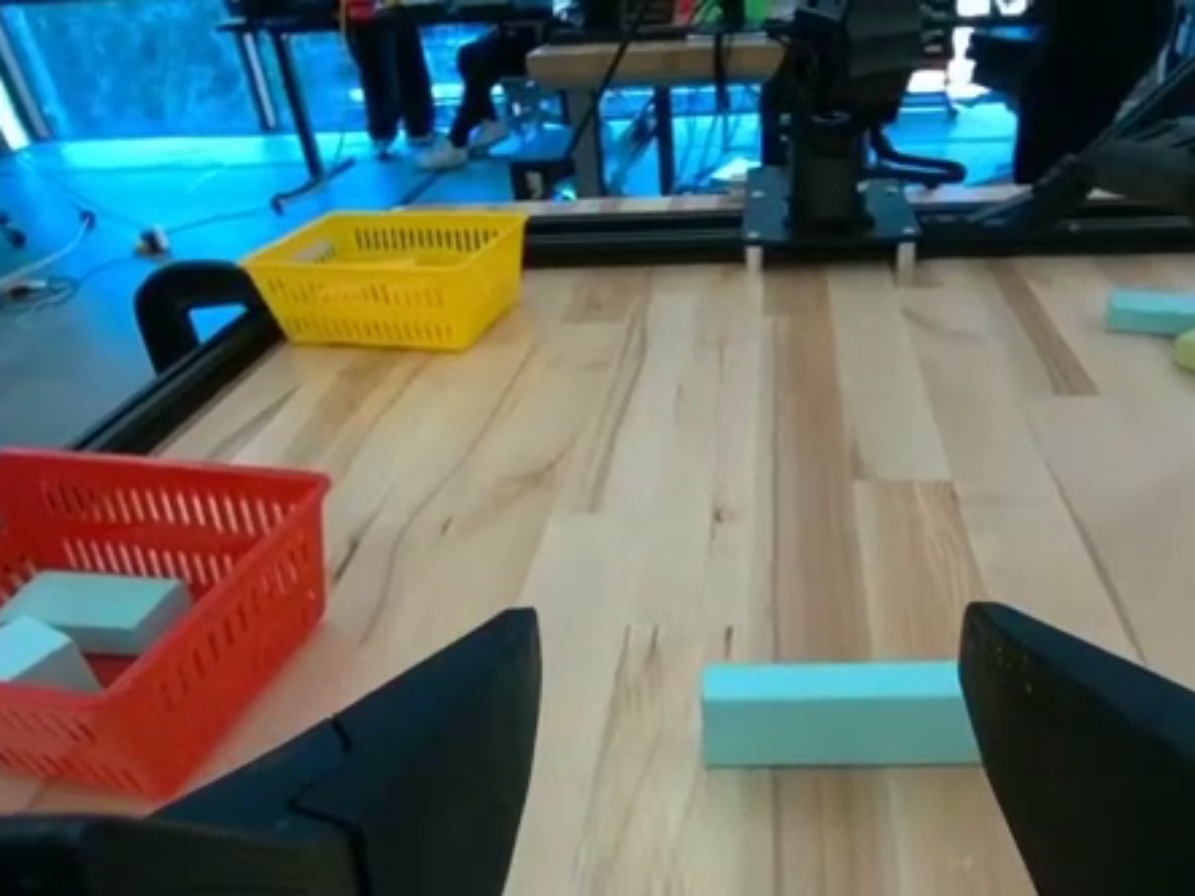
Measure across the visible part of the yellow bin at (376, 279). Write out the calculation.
True size ≈ 16.2 cm
Opposite edges: (254, 280), (519, 280)
Size in the image = 519 − 254 = 265 px
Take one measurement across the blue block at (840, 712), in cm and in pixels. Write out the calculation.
True size ≈ 3.0 cm
Opposite edges: (840, 665), (840, 765)
Size in the image = 765 − 665 = 100 px
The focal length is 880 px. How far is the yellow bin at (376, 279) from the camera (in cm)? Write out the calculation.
Depth = focal length × true size ÷ size in the image = 880 × 16.2 ÷ 265 = 53.8 cm
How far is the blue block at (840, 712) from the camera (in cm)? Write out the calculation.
Depth = focal length × true size ÷ size in the image = 880 × 3.0 ÷ 100 = 26.4 cm
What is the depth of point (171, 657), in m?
0.248
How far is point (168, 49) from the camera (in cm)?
412.6
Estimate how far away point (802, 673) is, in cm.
25.8
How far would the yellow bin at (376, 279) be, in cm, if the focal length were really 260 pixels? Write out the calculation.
Depth = focal length × true size ÷ size in the image = 260 × 16.2 ÷ 265 = 15.9 cm
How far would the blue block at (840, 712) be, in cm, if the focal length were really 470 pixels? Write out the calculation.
Depth = focal length × true size ÷ size in the image = 470 × 3.0 ÷ 100 = 14.1 cm
